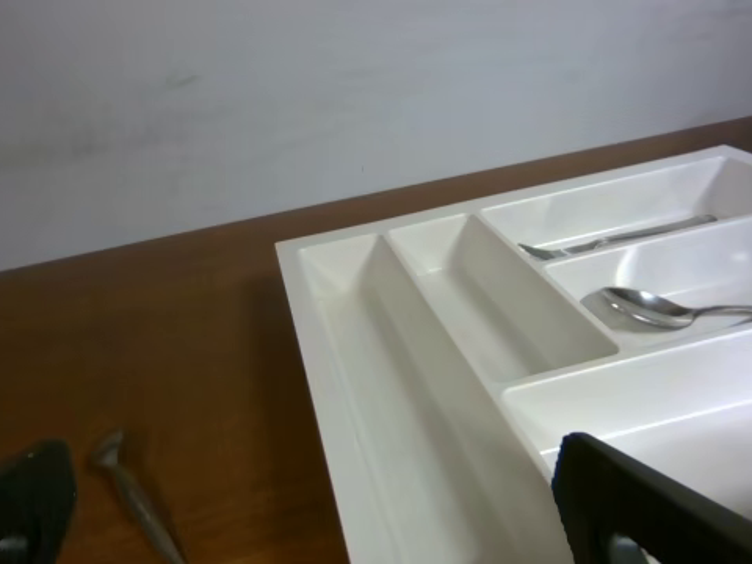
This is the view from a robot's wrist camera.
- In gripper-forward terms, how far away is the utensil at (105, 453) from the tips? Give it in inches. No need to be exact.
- 7 in
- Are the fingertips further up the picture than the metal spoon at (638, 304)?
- no
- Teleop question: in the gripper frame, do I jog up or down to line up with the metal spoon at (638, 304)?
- down
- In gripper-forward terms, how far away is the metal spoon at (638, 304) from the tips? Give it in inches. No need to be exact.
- 10 in
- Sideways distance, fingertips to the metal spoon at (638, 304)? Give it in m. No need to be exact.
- right: 0.23 m
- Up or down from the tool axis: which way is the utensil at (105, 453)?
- down
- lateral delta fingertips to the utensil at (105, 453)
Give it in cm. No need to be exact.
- left: 13 cm
